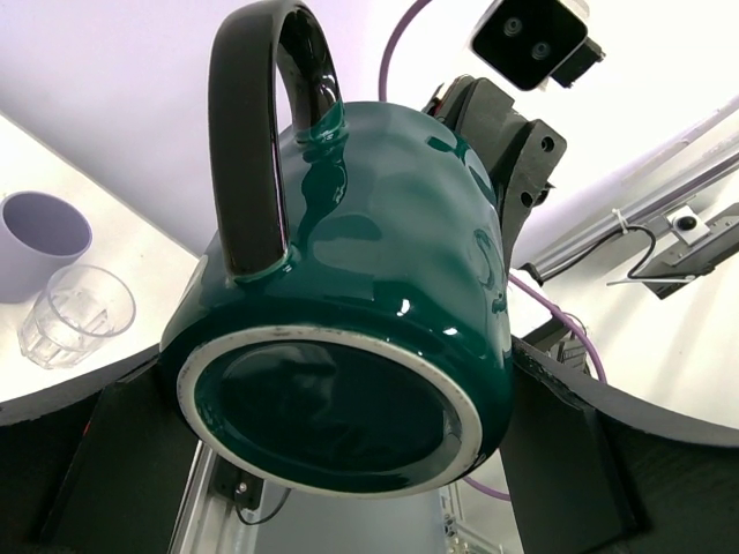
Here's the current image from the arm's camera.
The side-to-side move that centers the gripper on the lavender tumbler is 325 mm left.
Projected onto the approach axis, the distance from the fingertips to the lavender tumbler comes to 239 mm.
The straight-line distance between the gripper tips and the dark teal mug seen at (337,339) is 72 mm.
